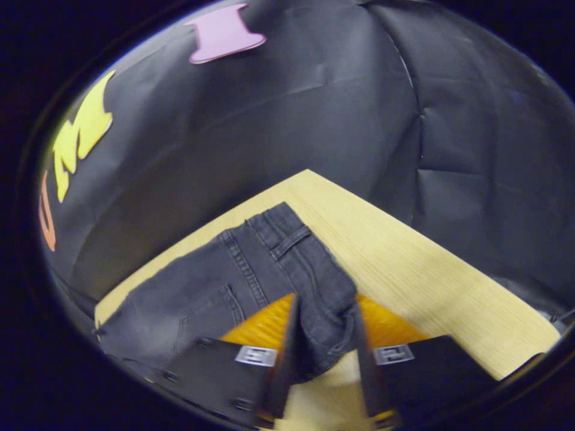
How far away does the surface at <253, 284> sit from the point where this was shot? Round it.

0.16 m.

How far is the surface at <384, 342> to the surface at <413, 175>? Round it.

0.64 m.

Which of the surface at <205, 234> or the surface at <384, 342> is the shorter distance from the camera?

The surface at <384, 342>.

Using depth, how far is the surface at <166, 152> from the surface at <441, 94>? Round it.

0.69 m.

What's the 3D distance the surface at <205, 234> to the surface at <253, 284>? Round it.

0.25 m.

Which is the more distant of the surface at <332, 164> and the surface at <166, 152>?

The surface at <332, 164>.

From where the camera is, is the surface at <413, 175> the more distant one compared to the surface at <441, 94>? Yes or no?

Yes.

